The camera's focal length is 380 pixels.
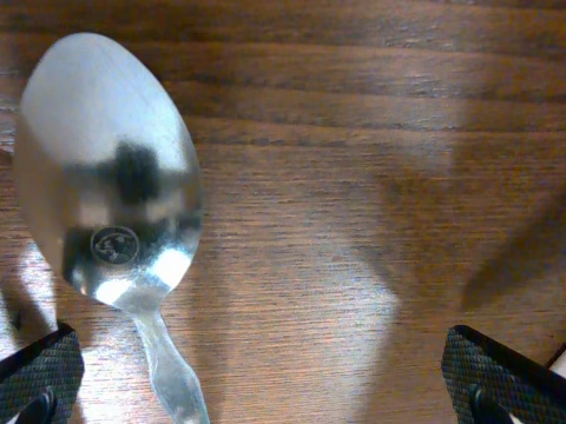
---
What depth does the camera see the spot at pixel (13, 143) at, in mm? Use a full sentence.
The distance from the camera to the spot at pixel (13, 143) is 61mm.

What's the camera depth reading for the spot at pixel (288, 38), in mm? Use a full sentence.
Judging by eye, the spot at pixel (288, 38) is 60mm from the camera.

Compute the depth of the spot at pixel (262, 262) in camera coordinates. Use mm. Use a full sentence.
The range from the camera to the spot at pixel (262, 262) is 86mm.

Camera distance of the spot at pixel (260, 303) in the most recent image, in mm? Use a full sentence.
From the lens, the spot at pixel (260, 303) in the most recent image is about 95mm away.

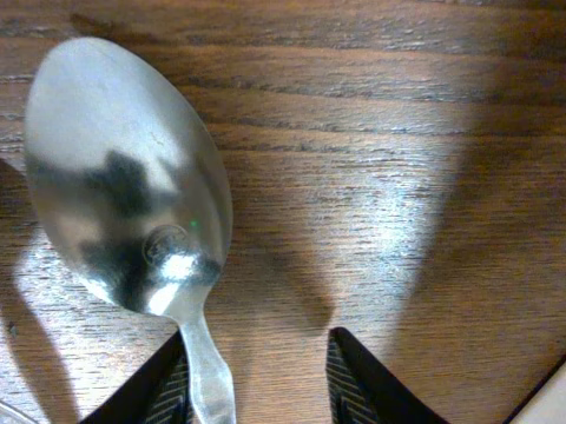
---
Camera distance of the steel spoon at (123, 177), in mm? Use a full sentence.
The estimated depth of the steel spoon at (123, 177) from the camera is 60mm.

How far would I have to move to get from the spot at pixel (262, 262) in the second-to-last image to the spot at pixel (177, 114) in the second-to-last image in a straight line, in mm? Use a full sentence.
In the real scene, the spot at pixel (262, 262) in the second-to-last image and the spot at pixel (177, 114) in the second-to-last image are separated by 39mm, point to point.

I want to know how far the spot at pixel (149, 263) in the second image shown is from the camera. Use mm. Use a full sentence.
The distance from the camera to the spot at pixel (149, 263) in the second image shown comes out to 67mm.

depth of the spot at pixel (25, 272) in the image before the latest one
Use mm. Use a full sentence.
The spot at pixel (25, 272) in the image before the latest one has a depth from the camera of 81mm.

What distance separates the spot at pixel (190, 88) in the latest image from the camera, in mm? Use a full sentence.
The camera sees the spot at pixel (190, 88) in the latest image at a depth of 60mm.

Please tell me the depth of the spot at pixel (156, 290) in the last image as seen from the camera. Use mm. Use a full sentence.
The distance from the camera to the spot at pixel (156, 290) in the last image is 71mm.

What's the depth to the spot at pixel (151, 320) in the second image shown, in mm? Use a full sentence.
The depth of the spot at pixel (151, 320) in the second image shown is 91mm.

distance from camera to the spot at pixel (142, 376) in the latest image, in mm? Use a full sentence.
The distance from the camera to the spot at pixel (142, 376) in the latest image comes out to 67mm.

